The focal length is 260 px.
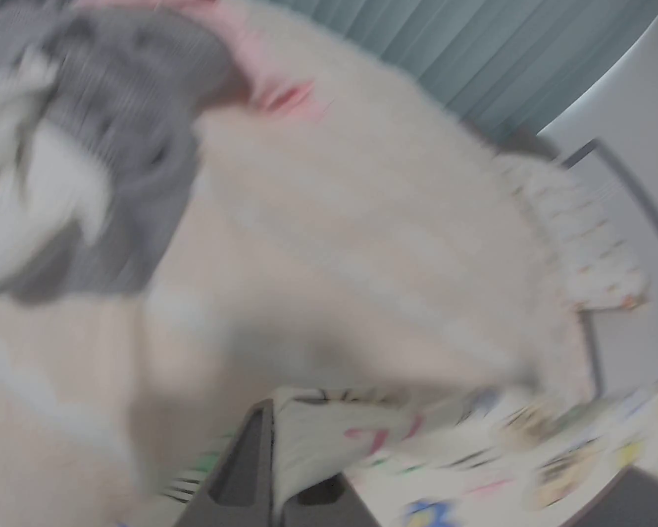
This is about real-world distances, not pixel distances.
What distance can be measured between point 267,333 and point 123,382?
71mm

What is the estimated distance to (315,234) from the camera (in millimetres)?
174

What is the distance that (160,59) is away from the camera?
4.68 inches

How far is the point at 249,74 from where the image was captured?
16.9cm

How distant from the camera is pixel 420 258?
0.23 metres

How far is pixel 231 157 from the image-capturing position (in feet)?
0.56

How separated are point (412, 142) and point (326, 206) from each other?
0.937ft

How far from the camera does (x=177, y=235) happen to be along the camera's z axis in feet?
0.40

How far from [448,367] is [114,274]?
0.23 meters

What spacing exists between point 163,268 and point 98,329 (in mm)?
43

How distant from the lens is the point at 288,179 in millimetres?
190

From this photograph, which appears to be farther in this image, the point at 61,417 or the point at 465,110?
the point at 465,110

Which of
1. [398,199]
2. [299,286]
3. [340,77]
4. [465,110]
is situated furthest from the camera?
[465,110]

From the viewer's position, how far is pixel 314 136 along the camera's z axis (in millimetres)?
243

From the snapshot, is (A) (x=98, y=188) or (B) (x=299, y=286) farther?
(B) (x=299, y=286)

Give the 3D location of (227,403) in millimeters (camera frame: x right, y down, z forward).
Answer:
(-42, 63, 98)

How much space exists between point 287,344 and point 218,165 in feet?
0.42

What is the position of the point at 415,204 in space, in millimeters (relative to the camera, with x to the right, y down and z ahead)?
(96, -64, 278)

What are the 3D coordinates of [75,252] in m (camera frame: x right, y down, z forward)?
(-0.096, -0.005, 0.068)

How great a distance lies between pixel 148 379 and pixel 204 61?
0.682 feet

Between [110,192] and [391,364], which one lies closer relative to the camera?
[110,192]

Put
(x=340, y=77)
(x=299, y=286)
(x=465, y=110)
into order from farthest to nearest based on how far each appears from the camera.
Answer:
(x=465, y=110) → (x=340, y=77) → (x=299, y=286)

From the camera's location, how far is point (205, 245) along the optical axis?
12.9 cm
